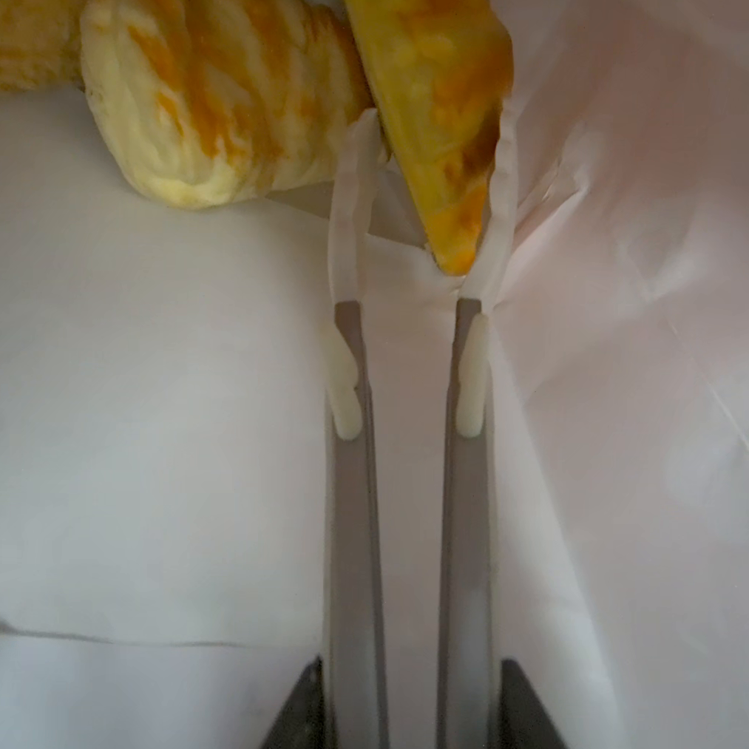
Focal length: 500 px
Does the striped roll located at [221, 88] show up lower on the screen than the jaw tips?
No.
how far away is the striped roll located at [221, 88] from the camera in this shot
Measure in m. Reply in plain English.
Roughly 0.143 m.
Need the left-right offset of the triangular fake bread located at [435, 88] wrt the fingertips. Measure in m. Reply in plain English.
Estimate: 0.009 m to the right.
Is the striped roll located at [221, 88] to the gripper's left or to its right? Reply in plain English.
The striped roll located at [221, 88]? left.
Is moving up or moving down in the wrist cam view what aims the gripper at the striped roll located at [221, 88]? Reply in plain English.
Up, in the camera frame.
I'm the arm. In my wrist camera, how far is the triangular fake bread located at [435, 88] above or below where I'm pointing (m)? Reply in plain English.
A correction of 0.099 m up.
